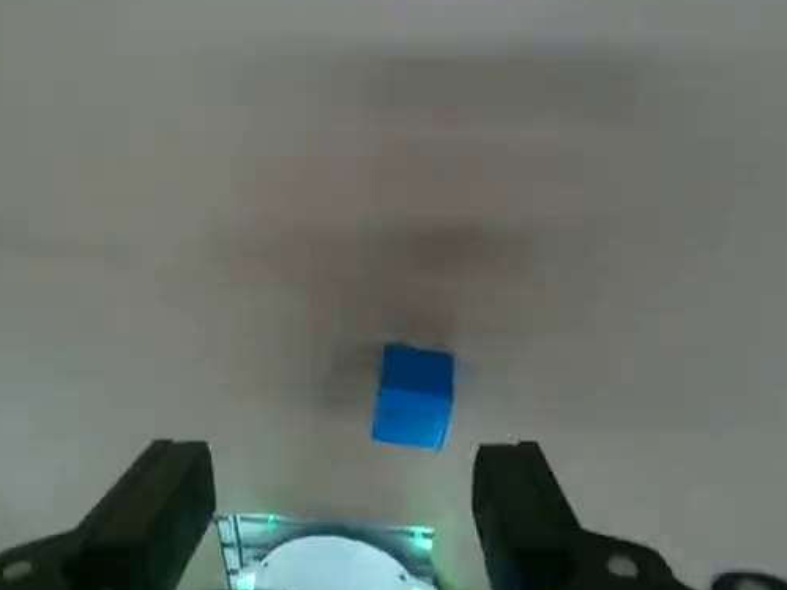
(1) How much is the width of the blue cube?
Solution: The blue cube measures 4.7 cm across.
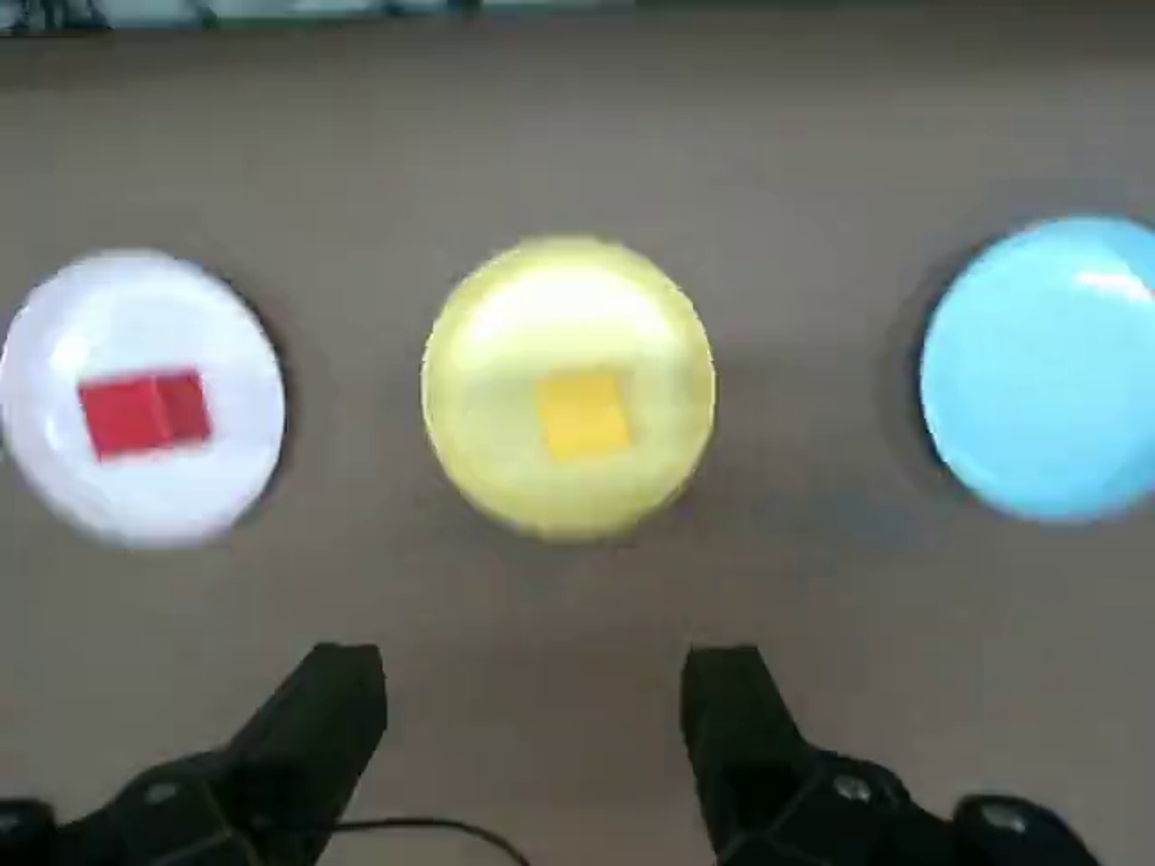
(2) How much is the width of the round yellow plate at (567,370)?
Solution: The round yellow plate at (567,370) measures 18.3 cm across.
